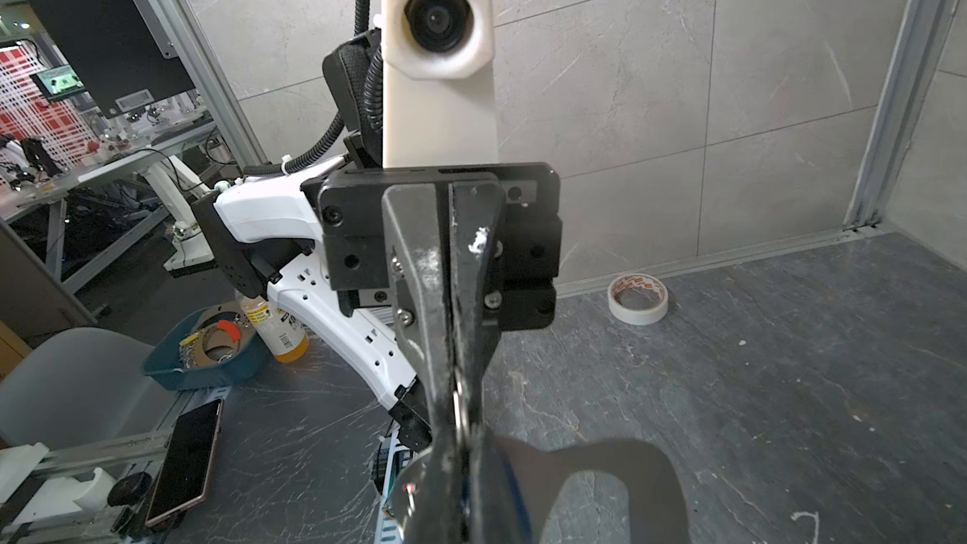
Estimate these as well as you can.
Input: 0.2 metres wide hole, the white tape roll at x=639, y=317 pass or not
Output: Yes
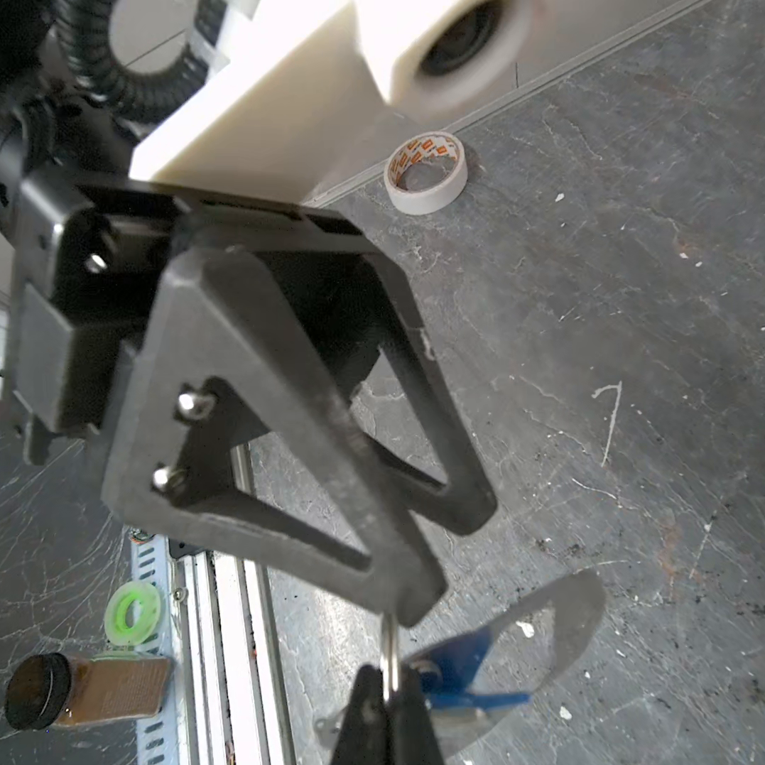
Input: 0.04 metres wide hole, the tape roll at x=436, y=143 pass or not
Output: No
